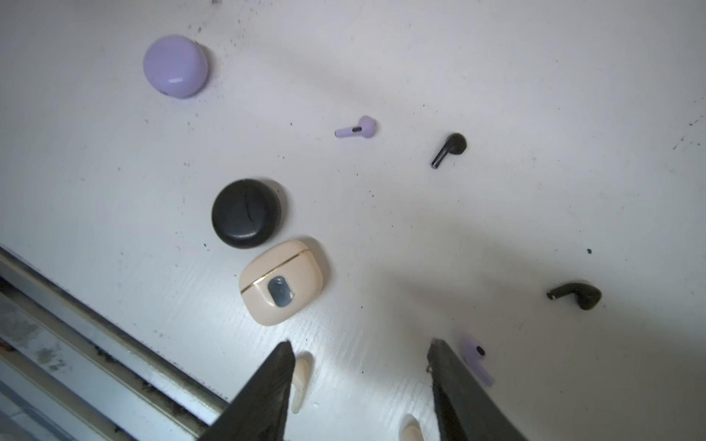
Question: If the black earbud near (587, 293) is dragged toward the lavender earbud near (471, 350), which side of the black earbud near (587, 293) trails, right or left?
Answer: right

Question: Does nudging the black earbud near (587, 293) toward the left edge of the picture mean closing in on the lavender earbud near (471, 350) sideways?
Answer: yes

